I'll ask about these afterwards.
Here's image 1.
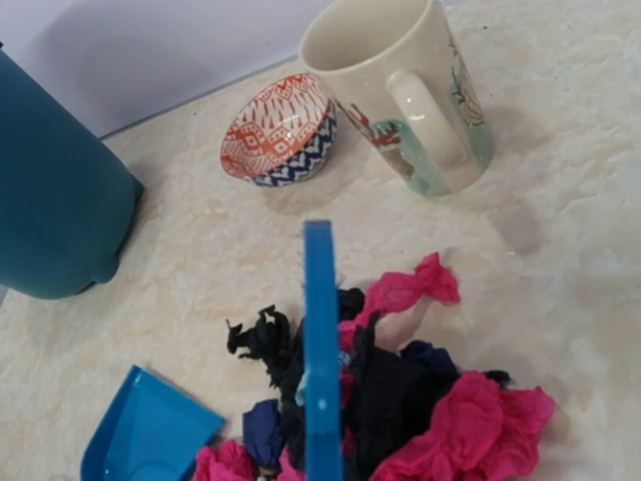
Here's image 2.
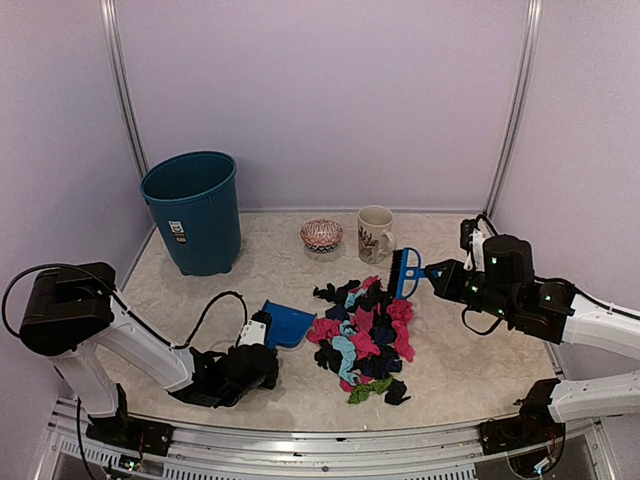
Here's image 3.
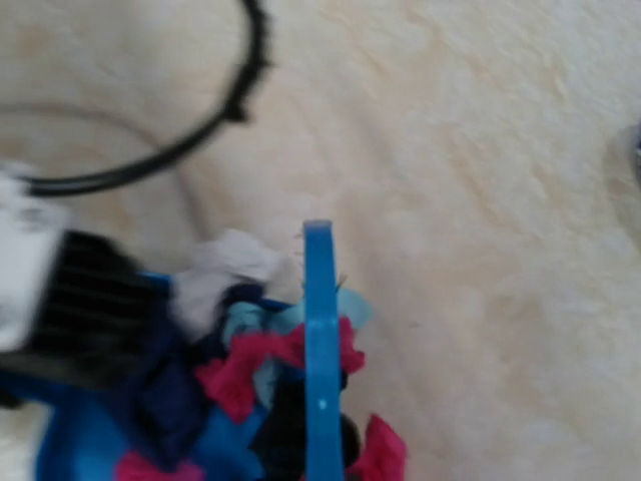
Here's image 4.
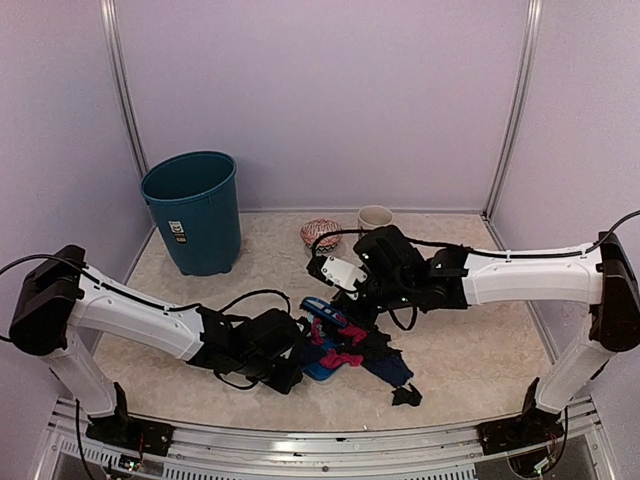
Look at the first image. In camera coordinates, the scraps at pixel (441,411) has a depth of 9.2 inches.
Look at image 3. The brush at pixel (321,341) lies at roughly 4.5 inches from the camera.
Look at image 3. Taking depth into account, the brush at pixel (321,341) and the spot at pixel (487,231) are 7.8 inches apart.
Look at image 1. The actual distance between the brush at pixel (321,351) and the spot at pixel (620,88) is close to 12.5 inches.
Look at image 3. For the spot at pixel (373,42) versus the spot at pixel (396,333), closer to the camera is the spot at pixel (396,333).
